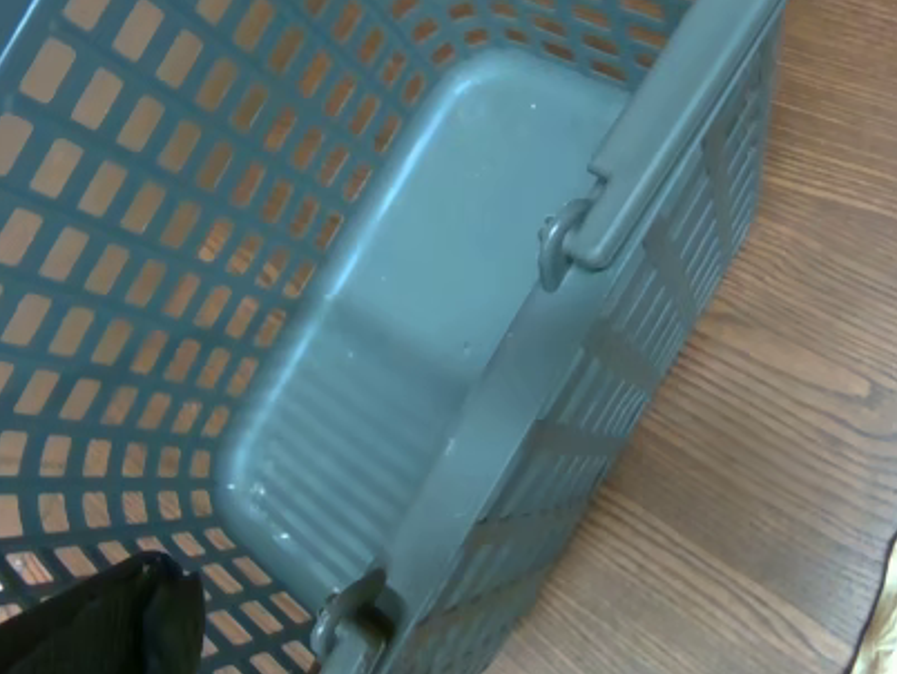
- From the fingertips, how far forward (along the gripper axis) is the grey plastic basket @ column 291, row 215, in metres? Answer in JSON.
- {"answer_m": 0.353}
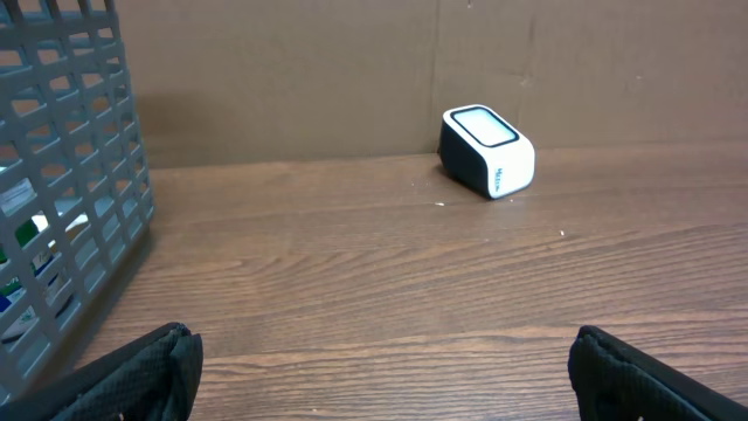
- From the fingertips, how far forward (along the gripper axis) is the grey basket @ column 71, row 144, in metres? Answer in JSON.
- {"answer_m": 0.178}
